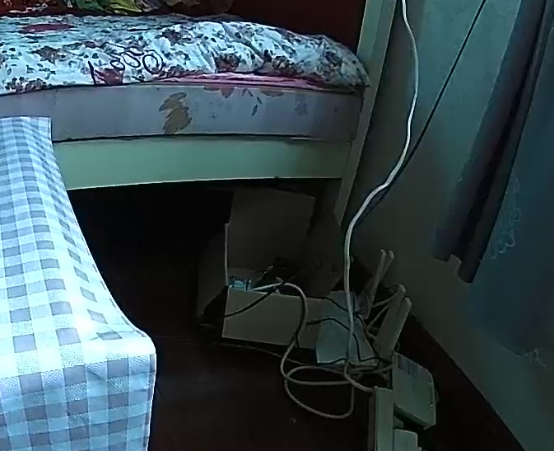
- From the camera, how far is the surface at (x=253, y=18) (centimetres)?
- Around 143.7 cm.
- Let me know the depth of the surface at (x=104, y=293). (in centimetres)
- Close to 38.1 cm.
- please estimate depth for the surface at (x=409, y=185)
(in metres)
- 1.069 m, roughly.
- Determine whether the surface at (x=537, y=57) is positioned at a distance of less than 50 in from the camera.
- yes
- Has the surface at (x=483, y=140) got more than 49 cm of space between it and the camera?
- yes
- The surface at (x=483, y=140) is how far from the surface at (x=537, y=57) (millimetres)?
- ~155 mm
